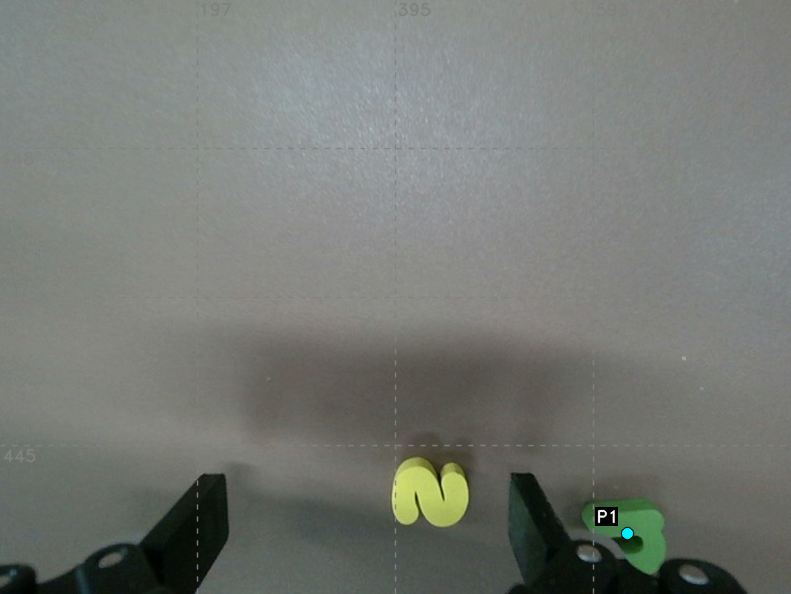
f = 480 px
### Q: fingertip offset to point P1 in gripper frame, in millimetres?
Right 85 mm, down 13 mm, back 10 mm.

